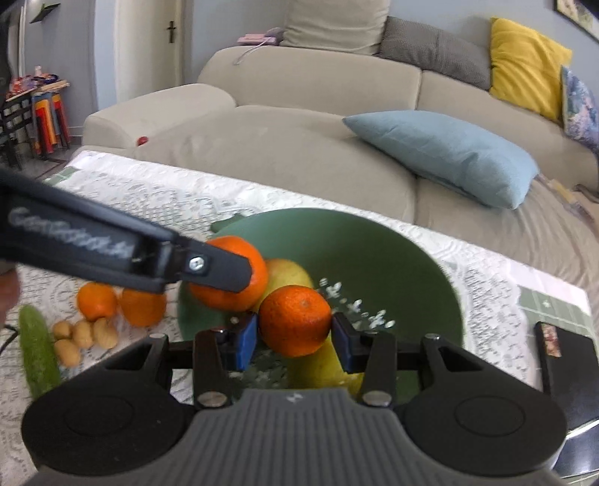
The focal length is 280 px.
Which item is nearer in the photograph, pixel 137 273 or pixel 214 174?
pixel 137 273

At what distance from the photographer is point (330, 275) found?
0.283 m

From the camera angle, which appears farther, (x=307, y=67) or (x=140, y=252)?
(x=307, y=67)

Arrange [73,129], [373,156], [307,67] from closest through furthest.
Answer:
[373,156] < [307,67] < [73,129]

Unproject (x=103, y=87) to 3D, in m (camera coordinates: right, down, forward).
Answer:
(-1.566, -1.347, 1.595)

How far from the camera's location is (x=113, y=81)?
1654 millimetres

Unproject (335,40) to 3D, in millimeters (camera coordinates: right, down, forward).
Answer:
(168, -890, 930)

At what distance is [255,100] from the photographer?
1.085 metres

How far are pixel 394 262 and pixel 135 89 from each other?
9.113 feet

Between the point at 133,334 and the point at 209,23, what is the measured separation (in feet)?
5.387

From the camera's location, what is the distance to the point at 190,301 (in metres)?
0.180

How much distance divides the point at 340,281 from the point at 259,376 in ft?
0.411

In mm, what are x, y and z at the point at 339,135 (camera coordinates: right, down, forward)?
(115, -302, 680)

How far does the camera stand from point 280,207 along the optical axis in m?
0.416

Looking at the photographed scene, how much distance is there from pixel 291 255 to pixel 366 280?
0.077 metres

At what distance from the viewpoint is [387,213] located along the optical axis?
1.531 ft

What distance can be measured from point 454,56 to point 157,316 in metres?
1.266

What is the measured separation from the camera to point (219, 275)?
122mm

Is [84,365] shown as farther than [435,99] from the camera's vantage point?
No

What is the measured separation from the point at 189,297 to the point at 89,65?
2536 mm

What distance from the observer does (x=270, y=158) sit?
1.834ft

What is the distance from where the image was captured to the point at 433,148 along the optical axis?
0.506m

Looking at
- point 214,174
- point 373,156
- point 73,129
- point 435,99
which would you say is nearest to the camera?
point 214,174
